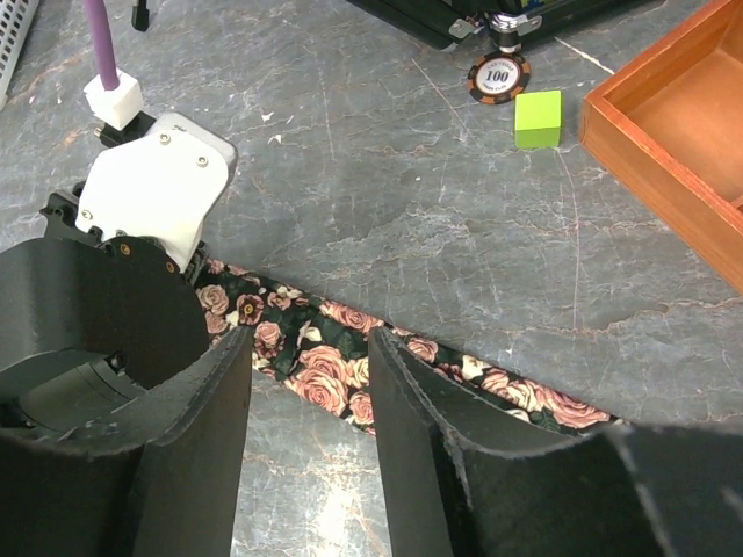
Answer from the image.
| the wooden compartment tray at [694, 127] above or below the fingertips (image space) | Above |
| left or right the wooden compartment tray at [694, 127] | Right |
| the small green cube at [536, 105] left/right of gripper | Right |
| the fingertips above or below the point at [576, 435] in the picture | Above |
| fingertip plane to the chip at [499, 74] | 23.6 cm |
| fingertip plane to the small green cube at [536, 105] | 18.7 cm |
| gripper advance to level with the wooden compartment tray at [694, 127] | 16.2 cm |
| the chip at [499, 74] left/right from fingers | 12.5 cm right |
